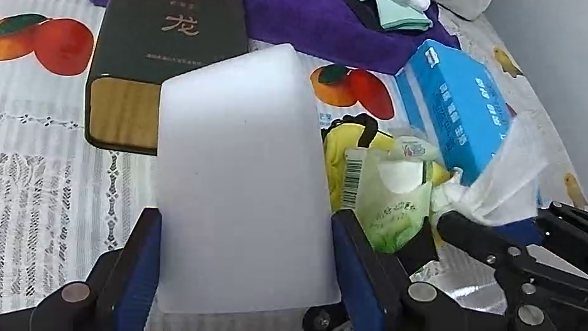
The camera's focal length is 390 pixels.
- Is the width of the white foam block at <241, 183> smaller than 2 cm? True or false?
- False.
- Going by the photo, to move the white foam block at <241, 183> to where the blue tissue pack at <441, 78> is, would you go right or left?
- Right.
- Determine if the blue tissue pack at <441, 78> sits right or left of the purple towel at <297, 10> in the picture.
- Right.
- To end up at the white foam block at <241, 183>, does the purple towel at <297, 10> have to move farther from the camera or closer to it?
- Closer.
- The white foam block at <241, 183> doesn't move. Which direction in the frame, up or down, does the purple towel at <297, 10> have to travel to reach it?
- Down.
